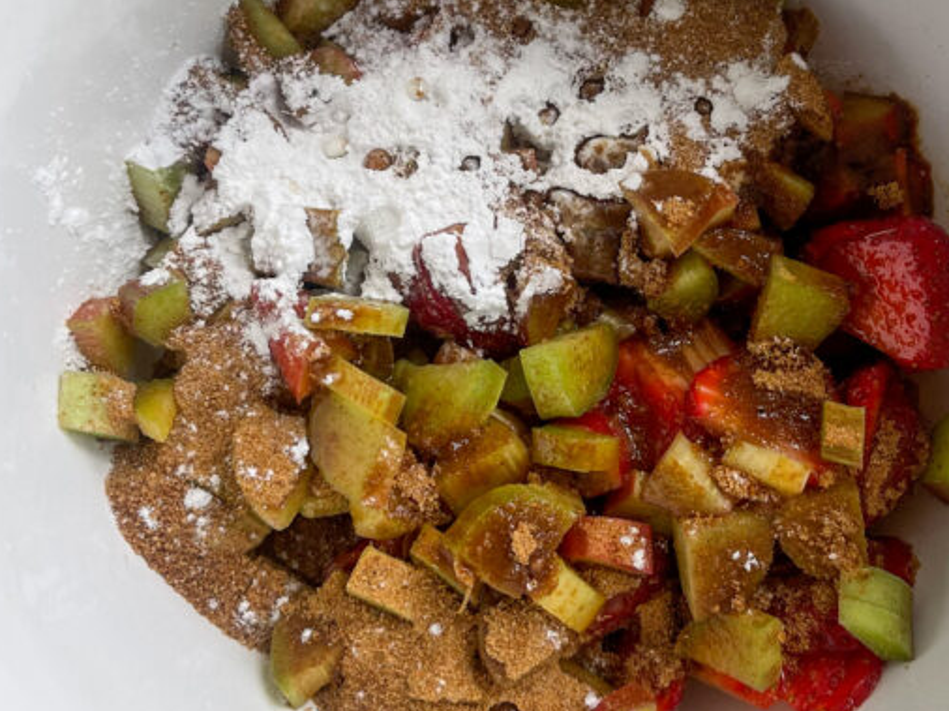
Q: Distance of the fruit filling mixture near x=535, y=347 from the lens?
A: Around 0.430 m.
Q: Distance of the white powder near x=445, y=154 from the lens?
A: Around 0.436 m.
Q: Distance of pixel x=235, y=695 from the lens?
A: Around 0.421 m.
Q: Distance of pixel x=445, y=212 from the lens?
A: Around 0.431 m.
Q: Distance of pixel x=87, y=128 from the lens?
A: Around 0.424 m.
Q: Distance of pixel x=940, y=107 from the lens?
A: Around 0.443 m.
